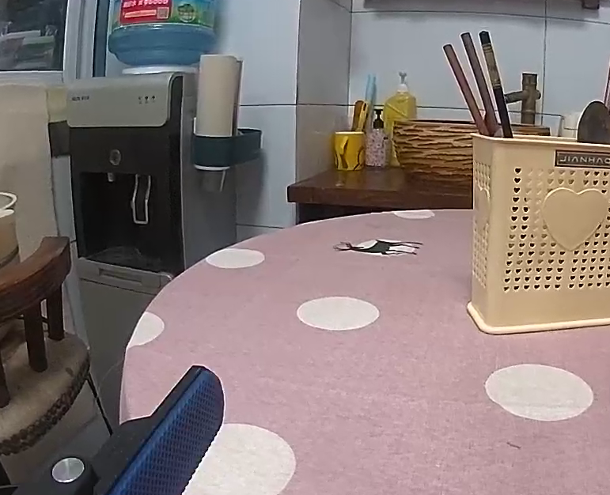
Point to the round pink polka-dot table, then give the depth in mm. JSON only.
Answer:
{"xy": [387, 458], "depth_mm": 236}

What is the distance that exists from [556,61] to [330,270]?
111.9 centimetres

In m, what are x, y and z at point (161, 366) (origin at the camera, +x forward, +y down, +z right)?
(0.336, 0.085, -0.107)

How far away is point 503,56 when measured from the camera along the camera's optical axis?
126.0 centimetres

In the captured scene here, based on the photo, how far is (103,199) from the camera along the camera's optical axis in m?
1.065

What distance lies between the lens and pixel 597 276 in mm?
344

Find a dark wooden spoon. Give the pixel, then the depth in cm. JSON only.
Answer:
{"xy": [599, 122], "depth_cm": 35.3}

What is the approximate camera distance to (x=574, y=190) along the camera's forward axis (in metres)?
0.323

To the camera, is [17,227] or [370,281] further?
[17,227]

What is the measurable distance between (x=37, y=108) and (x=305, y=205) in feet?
2.275

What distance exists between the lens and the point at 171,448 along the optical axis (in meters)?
0.091

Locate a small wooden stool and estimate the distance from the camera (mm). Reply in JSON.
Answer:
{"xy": [14, 307], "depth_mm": 442}

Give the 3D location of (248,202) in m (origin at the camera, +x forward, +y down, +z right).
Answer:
(1.225, -0.113, -0.146)

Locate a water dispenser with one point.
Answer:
[132, 172]

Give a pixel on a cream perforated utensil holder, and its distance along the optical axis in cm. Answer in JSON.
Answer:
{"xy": [555, 236], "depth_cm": 33.5}

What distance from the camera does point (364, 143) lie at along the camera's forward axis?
1.333 meters

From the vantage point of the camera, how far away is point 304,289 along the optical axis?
47.9 centimetres

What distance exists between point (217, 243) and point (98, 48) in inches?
23.73

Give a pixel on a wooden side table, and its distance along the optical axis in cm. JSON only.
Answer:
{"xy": [370, 186], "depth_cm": 108.6}

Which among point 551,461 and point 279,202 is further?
point 279,202

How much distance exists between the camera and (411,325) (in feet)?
1.285

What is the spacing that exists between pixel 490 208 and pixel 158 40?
882 mm

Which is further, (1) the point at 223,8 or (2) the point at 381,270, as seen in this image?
(1) the point at 223,8
